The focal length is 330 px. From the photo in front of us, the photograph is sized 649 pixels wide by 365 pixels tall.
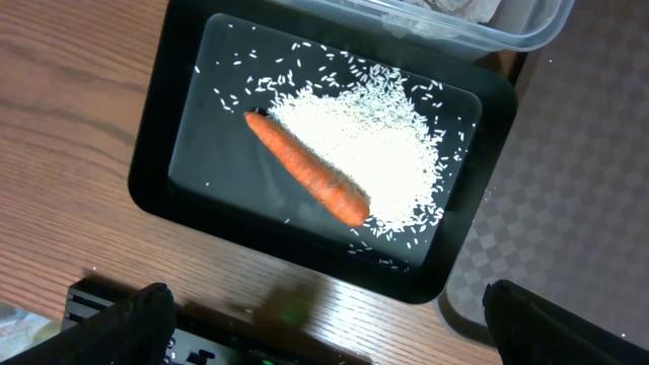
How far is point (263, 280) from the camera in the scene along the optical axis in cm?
31.1

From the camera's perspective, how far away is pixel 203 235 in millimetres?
310

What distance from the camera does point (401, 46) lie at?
9.99 inches

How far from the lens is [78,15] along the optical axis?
0.293 m

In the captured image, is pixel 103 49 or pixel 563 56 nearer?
pixel 563 56

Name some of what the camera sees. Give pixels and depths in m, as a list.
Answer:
- black tray [193, 152]: 0.299 m
- carrot [303, 181]: 0.272 m

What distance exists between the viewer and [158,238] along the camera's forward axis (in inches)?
12.42

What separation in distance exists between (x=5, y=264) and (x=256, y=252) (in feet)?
0.877

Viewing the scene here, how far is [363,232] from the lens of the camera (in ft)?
0.965

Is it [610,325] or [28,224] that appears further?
[28,224]

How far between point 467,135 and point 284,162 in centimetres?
15.5

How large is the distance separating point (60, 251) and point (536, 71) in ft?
1.543

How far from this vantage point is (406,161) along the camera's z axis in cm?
28.1

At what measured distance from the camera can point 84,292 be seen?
31.5 cm

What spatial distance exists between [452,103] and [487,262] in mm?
140

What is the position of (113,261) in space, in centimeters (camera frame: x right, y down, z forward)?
(-21.2, 7.7, 32.4)

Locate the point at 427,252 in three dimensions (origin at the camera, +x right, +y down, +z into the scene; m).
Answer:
(0.089, 0.062, 0.292)

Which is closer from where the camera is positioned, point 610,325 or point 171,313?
point 171,313
